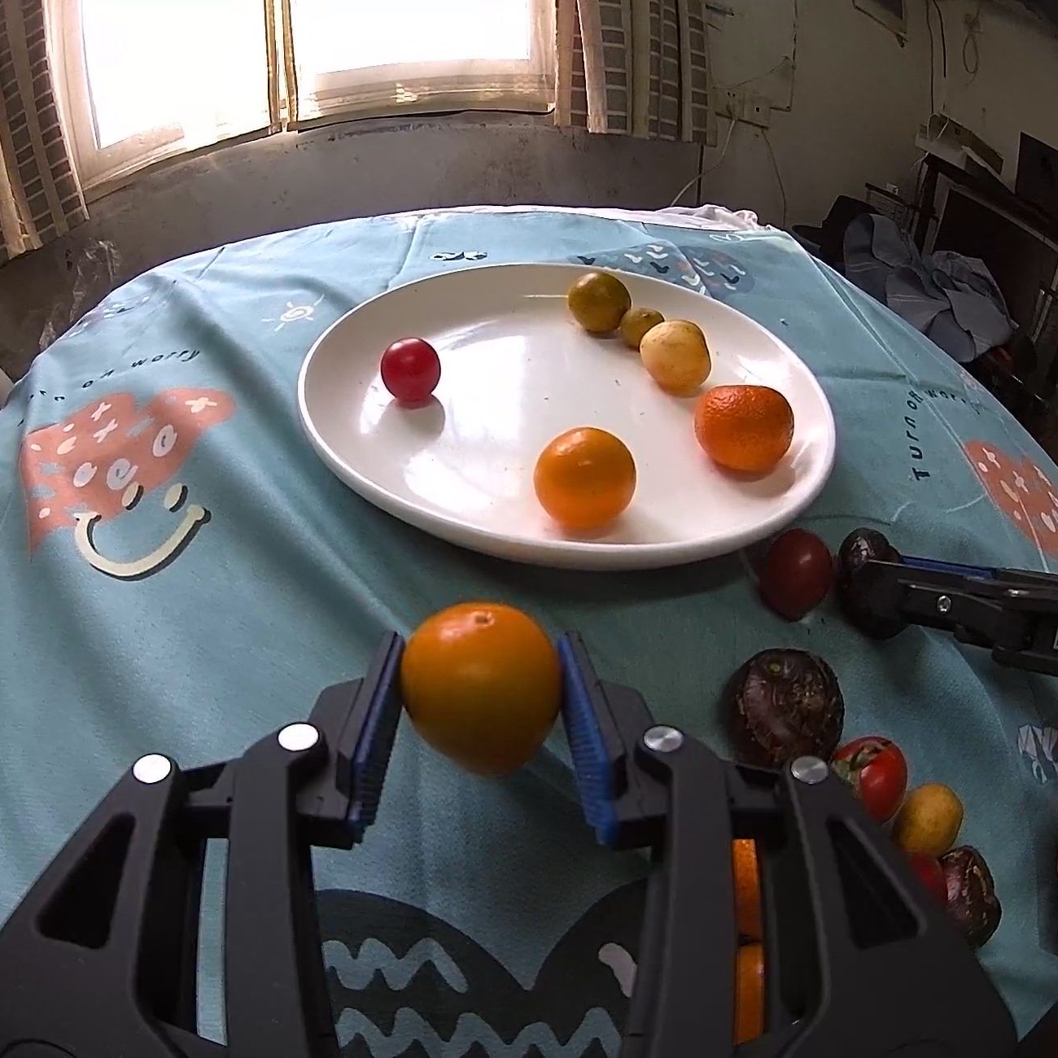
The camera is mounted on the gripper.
Okay, the orange fruit at 480,666 versus the cherry tomato at 408,365: which one's closer to the camera?
(A) the orange fruit (B) the cherry tomato
(A) the orange fruit
width check, the orange fruit at 480,666 vs 8.3cm: is it wider
(A) Yes (B) No
(B) No
Identify the one closer to the camera: the dark fruit at 788,706 or the white plate.
(A) the white plate (B) the dark fruit
(B) the dark fruit
How wide does the hand have to open to take the cherry tomato at 408,365?
2.8cm
what is distance between the white plate at 526,376 and the dark fruit at 788,706
(A) 20.0cm (B) 9.7cm (C) 13.9cm
(A) 20.0cm
